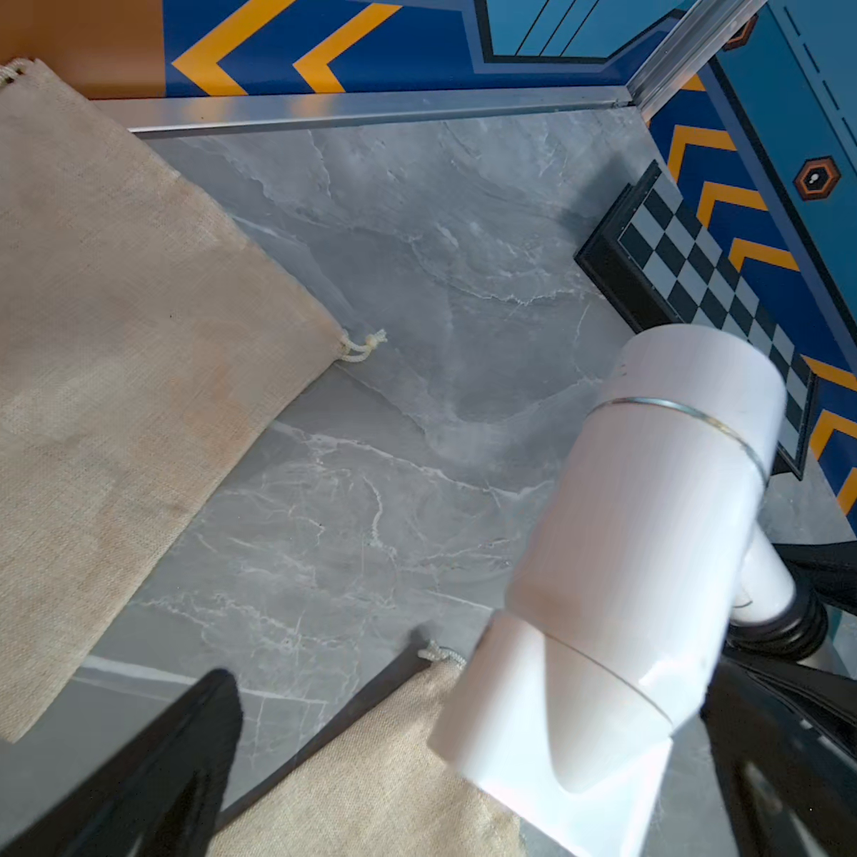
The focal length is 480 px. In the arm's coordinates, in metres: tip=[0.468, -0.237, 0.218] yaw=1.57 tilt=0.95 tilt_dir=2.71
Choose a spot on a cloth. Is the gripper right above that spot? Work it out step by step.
Cloth: pixel (63, 343)
Going straight down, the gripper lands at: (289, 644)
Gap right in the picture ≈ -0.126 m
Gap up in the picture ≈ 0.131 m
Picture right, in the arm's axes = (cos(yaw), sin(yaw)) = (cos(1.57), sin(1.57)) = (0.001, 1.000)
Picture up, in the arm's axes = (-sin(yaw), cos(yaw)) = (-1.000, 0.001)
Move = gap right * picture right + gap up * picture up = -0.126 * (0.001, 1.000) + 0.131 * (-1.000, 0.001) = (-0.131, -0.126) m
Target = tip + move = (0.468, -0.237) + (-0.131, -0.126) = (0.337, -0.363) m
Length of the move = sqrt((-0.131)^2 + (-0.126)^2) = 0.182 m
Lined up (within 0.02 m)? 0.182 >= 0.02, so no
